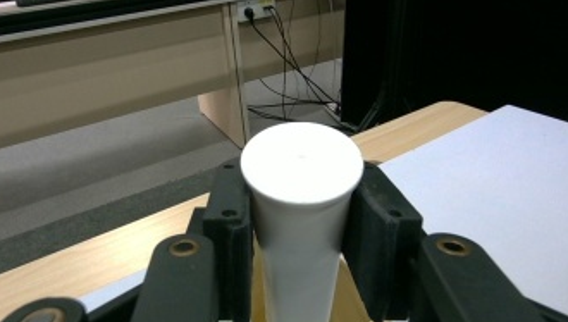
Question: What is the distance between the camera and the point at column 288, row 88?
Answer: 7.0 ft

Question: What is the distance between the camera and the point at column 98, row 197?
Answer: 5.4 ft

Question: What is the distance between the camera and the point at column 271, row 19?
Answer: 5.3 ft

